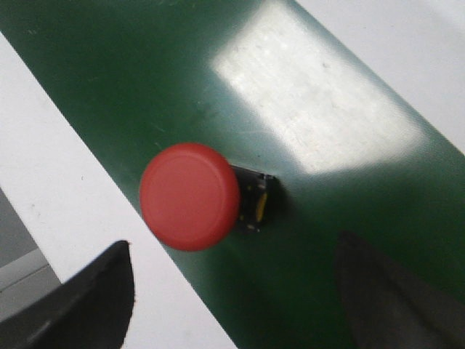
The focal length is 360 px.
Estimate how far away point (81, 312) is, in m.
0.08
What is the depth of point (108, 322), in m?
0.09
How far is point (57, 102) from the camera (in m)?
0.24
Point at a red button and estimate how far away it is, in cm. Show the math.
Location: (189, 187)
Edge pixels: (189, 143), (189, 250)
Size in pixels = 250 - 143 = 107 px
True size ≈ 3.5 cm
Distance = focal length * true size / size in pixels = 360 * 3.5 / 107 = 11.8 cm
